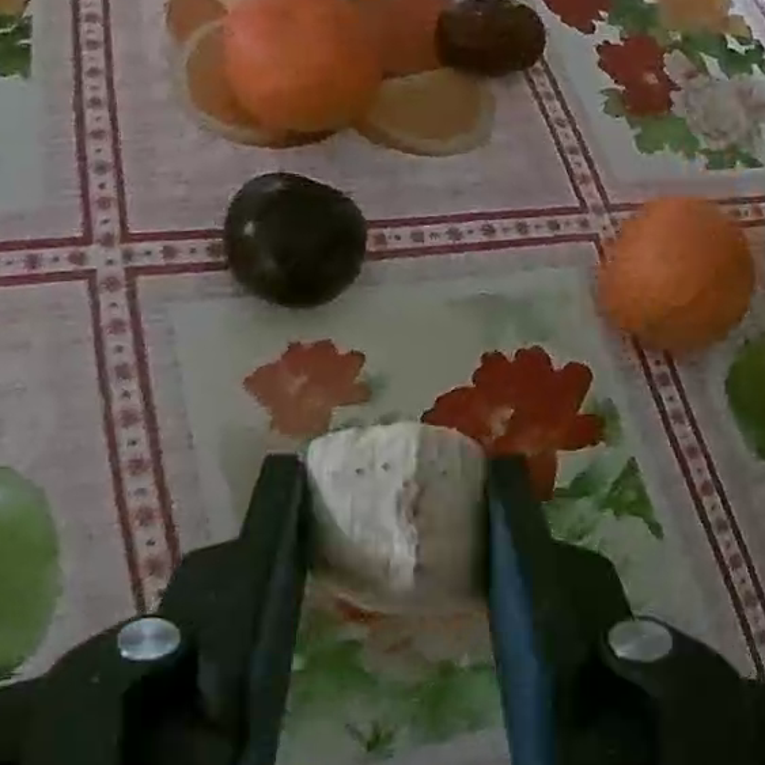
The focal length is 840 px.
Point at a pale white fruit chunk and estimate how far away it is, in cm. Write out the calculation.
Position in the image: (390, 504)
Edge pixels: (394, 421), (394, 616)
Span in the image = 616 - 421 = 195 px
Actual span ~ 2.6 cm
Depth = focal length * actual span / span in the image = 840 * 2.6 / 195 = 11.2 cm
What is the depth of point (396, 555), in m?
0.100
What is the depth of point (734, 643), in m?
0.156
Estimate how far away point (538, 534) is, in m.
0.094
